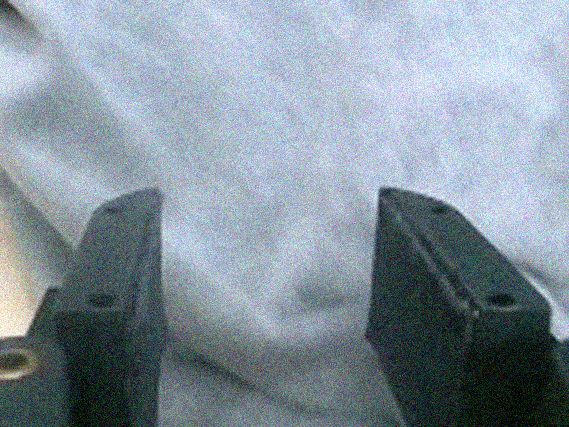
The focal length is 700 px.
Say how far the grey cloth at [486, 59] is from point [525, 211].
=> 1.8 in.
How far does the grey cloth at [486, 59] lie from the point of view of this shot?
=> 7.4 in.
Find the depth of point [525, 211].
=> 6.6 in.
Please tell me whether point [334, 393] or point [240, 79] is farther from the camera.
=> Point [240, 79].
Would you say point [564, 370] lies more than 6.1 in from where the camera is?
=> No.
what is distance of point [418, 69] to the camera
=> 7.1 in.
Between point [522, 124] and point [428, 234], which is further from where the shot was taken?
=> Point [522, 124].
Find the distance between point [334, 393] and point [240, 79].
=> 3.0 in.
